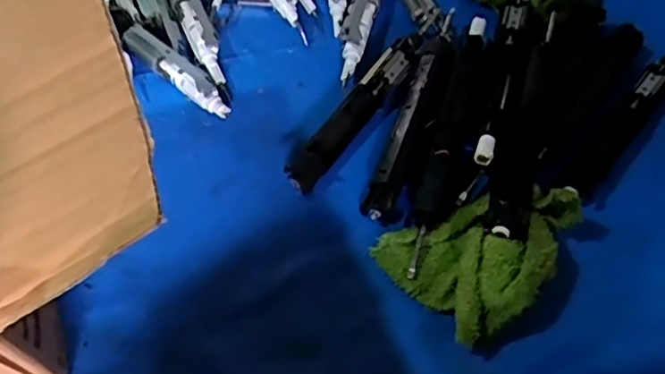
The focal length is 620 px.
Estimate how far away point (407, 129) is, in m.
0.38
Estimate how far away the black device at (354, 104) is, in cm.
39.5
